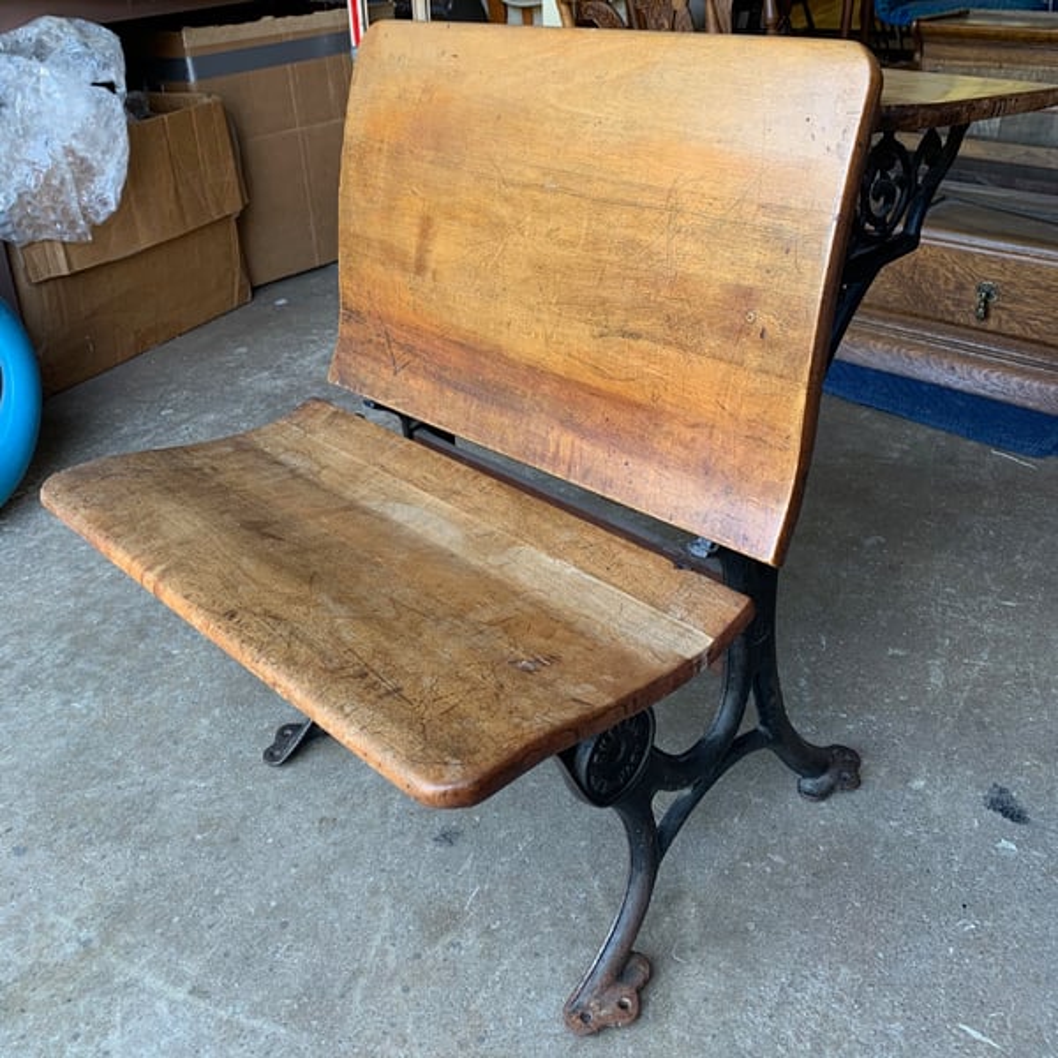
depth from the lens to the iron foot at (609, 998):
4.2 ft
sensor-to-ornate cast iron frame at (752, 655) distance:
4.3 ft
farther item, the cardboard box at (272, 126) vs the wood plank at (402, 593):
the cardboard box
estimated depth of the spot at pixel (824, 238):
3.6 ft
